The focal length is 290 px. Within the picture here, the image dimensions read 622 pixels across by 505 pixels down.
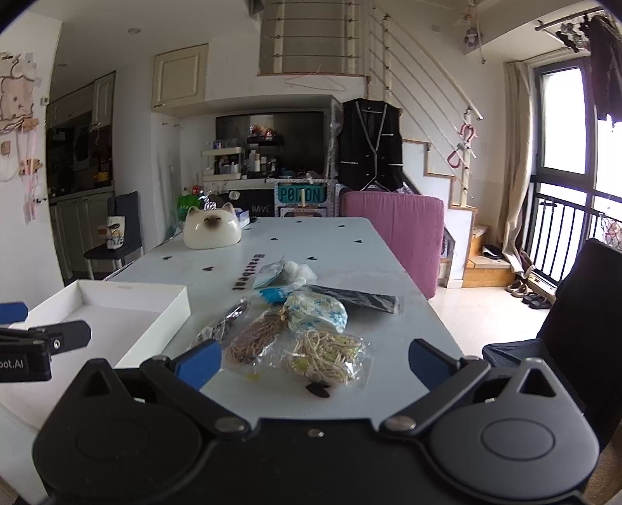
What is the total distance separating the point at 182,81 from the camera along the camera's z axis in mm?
1664

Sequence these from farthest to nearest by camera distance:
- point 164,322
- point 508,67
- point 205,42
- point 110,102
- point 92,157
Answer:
point 92,157 > point 508,67 > point 110,102 > point 205,42 > point 164,322

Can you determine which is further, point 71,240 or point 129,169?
point 71,240

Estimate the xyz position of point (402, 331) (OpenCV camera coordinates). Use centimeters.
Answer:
(12.5, 9.0, 40.4)

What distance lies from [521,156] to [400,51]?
57.71 inches

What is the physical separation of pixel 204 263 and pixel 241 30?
187.8 centimetres

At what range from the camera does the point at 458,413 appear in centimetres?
5.9

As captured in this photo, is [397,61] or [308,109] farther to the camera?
[308,109]

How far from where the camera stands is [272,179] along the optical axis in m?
2.029

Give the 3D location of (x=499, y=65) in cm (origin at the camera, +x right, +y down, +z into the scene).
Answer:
(183.5, -204.3, 190.9)

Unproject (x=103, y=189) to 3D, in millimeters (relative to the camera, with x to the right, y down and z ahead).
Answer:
(-1855, -695, 1958)

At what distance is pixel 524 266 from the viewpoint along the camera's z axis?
222.6cm

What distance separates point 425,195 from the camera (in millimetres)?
2006

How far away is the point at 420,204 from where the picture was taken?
6.092 feet

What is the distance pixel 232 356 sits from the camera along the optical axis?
336mm

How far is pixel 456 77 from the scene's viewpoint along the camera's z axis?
2030 mm

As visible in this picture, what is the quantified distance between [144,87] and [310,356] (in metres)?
2.461

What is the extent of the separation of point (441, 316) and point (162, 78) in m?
2.747

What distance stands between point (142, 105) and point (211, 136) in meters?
0.725

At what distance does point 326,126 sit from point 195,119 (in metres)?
1.189

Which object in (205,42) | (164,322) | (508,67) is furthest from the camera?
(508,67)

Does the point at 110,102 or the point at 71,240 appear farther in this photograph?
the point at 71,240

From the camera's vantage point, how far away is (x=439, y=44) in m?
1.926
